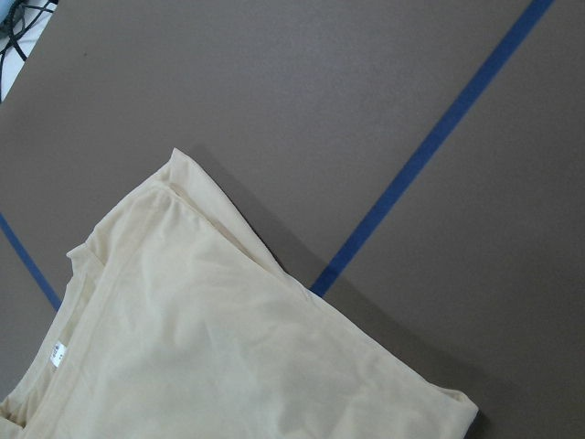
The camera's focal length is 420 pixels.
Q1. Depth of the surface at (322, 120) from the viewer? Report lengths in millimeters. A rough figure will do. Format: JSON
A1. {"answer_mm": 283}

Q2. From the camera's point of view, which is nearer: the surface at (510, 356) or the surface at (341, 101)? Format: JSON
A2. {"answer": "surface at (510, 356)"}

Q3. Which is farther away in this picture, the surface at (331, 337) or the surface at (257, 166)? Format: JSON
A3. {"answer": "surface at (257, 166)"}

